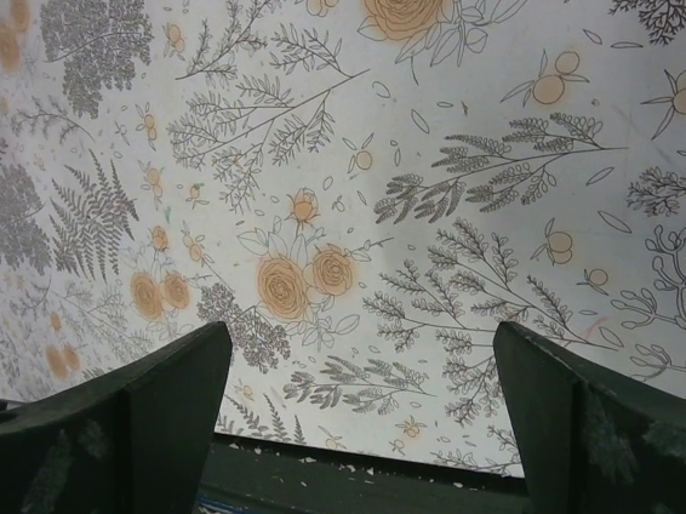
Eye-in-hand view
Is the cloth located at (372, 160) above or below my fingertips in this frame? above
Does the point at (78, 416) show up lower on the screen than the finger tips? yes
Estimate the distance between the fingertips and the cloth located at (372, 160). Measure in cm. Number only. 11.1
